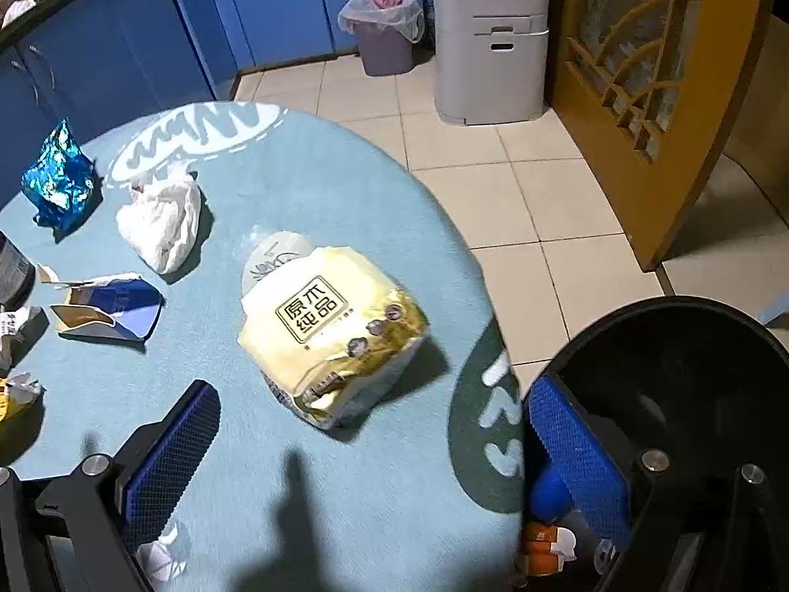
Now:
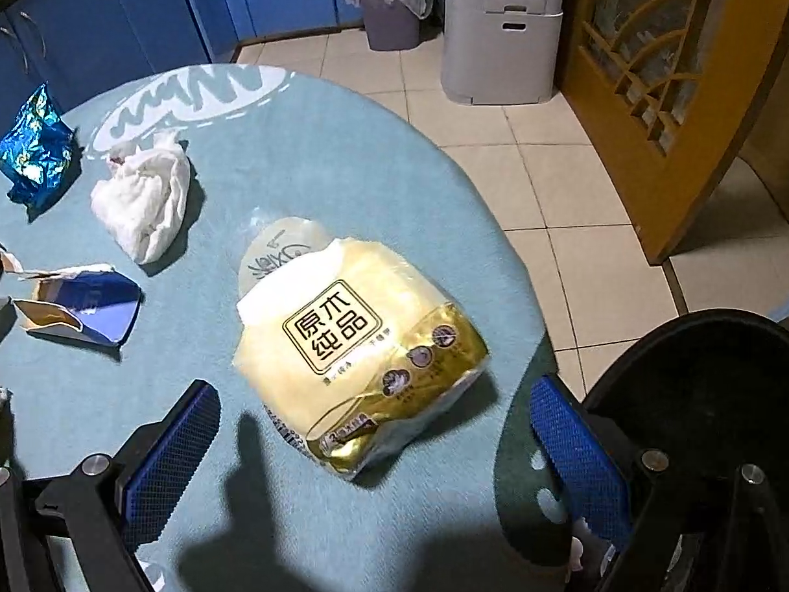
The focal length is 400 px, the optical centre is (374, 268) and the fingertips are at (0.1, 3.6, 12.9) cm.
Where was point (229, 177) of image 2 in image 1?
[233, 201]
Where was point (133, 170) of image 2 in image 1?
[153, 197]
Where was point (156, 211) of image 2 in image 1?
[174, 230]
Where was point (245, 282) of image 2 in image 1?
[247, 283]
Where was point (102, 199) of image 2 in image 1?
[127, 221]
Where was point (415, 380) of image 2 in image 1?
[372, 345]
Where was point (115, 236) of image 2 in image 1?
[139, 252]
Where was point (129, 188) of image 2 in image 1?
[150, 212]
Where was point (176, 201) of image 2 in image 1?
[190, 222]
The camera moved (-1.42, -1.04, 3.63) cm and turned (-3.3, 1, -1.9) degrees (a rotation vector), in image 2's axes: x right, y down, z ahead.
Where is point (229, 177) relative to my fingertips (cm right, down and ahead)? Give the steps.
Match in image 1: (233, 201)
Lens distortion: small
With the camera's turn undone = (233, 201) rotated by (3.3, -1, 1.9) degrees = (226, 172)
Parallax in y = 172 - 177 = -5 px, too small to triangulate
Depth ≈ 19.3 cm
Right of the camera ≈ -7.5 cm
Down from the camera ≈ -4.7 cm
Offset = (right, down, depth) - fingertips = (-7.5, -4.7, 19.3) - (0.1, 3.6, 12.9) = (-7.6, -8.3, 6.4) cm
Would the fingertips close on that exact spot? no
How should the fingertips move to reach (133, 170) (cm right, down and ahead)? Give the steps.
Match in image 1: (153, 197)
Lens distortion: too large to triangulate
Depth ≈ 16.5 cm
Right of the camera ≈ -11.8 cm
Down from the camera ≈ -4.8 cm
Offset = (right, down, depth) - fingertips = (-11.8, -4.8, 16.5) - (0.1, 3.6, 12.9) = (-11.9, -8.4, 3.6) cm
Would the fingertips close on that exact spot? no
